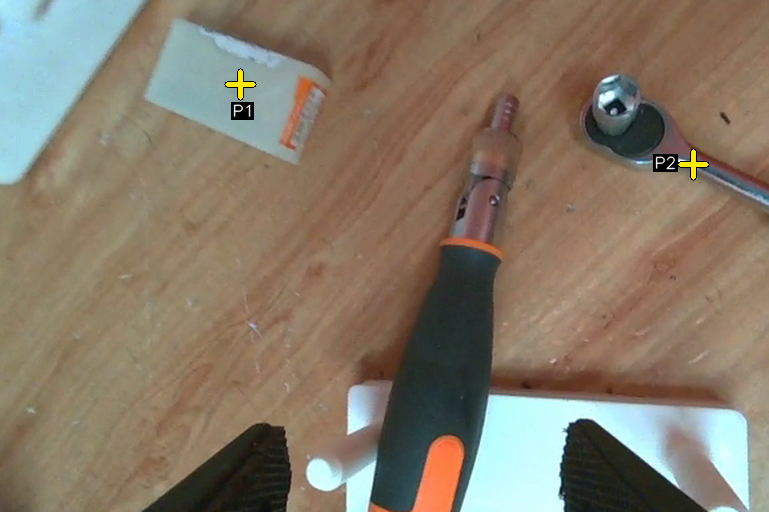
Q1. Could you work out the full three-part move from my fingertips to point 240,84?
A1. Left 9.7 cm; up 3.8 cm; forward 20.4 cm.

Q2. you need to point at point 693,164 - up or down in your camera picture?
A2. Up.

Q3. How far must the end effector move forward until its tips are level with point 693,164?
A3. About 12.8 cm.

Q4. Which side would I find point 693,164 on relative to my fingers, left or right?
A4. Right.

